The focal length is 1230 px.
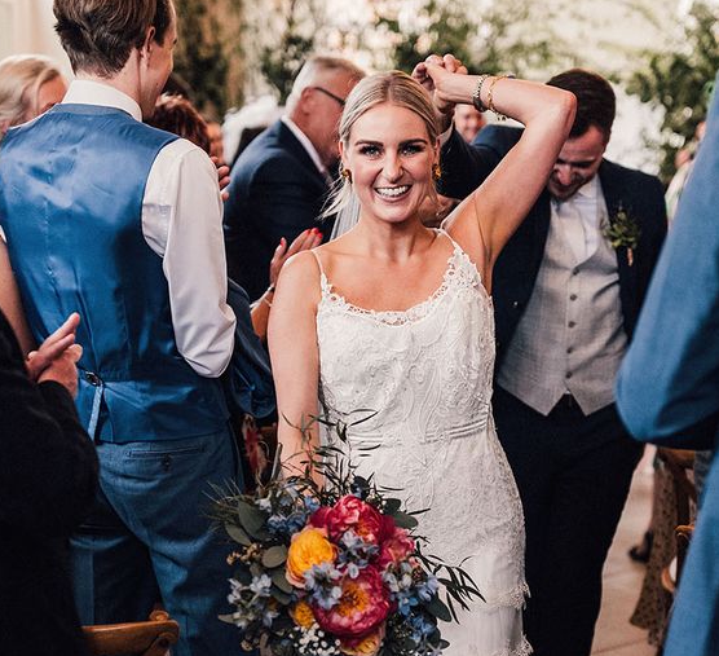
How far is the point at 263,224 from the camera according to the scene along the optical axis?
4166 millimetres

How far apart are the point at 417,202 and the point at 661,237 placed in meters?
1.07

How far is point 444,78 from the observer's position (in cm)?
292

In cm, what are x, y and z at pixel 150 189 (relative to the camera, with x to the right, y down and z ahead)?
(-43, -28, 251)

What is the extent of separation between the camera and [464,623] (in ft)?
8.49

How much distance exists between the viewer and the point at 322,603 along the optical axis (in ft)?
6.27

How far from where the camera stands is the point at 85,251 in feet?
8.30

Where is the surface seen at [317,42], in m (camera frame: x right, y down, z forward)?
(-0.30, -2.03, 8.70)

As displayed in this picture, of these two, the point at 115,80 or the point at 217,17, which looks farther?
the point at 217,17

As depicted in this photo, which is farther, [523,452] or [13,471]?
[523,452]

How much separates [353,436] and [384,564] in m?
0.69

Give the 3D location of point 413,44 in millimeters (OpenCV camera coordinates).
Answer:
(348, -1836, 7923)

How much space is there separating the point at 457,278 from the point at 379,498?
0.76m

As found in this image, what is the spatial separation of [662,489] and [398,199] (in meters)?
2.18

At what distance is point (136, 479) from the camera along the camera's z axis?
8.61ft

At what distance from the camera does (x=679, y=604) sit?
1.58m

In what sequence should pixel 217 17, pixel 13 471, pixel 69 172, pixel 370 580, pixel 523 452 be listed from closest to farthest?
pixel 13 471 → pixel 370 580 → pixel 69 172 → pixel 523 452 → pixel 217 17

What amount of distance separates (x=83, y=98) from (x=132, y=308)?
0.47 meters

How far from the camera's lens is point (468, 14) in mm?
9607

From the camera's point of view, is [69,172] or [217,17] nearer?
[69,172]

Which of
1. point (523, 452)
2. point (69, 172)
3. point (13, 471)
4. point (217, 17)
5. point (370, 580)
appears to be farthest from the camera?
point (217, 17)

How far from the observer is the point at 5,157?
265 centimetres

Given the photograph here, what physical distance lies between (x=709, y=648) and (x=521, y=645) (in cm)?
120
